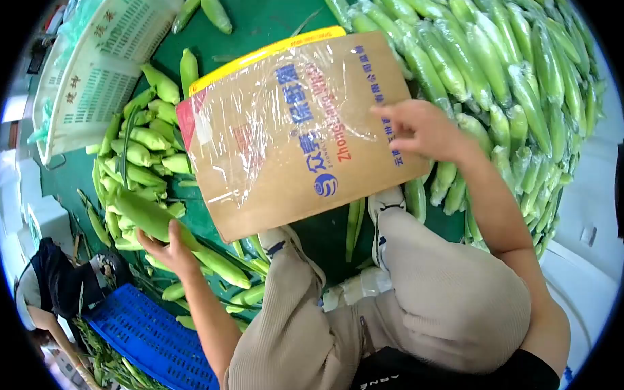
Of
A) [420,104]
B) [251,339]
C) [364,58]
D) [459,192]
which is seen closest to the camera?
[251,339]

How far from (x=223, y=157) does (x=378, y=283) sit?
0.510 meters

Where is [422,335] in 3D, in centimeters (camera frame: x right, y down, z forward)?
(12.8, 16.4, 17.7)

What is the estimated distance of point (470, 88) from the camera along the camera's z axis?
31.7cm

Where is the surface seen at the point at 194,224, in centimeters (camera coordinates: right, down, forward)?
(-37.2, 9.6, 58.4)

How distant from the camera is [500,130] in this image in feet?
1.033

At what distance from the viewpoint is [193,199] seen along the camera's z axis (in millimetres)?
575

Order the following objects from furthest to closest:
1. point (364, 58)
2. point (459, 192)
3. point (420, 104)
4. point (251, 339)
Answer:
1. point (459, 192)
2. point (364, 58)
3. point (420, 104)
4. point (251, 339)

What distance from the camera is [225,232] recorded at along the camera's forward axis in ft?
1.222

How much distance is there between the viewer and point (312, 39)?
0.389m

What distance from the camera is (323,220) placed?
592 millimetres

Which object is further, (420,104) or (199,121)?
(199,121)

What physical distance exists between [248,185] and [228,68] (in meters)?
0.309

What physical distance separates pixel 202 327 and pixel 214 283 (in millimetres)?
351

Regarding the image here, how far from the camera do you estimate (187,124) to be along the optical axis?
0.326 metres

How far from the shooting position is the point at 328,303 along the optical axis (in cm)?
55.9

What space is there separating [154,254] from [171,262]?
3.7cm

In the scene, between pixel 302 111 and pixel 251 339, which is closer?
pixel 251 339

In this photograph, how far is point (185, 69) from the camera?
436mm

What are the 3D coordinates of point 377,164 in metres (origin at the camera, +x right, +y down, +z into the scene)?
(0.116, -0.054, 0.356)

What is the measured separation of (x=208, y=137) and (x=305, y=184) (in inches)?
7.67

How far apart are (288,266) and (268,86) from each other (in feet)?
1.130
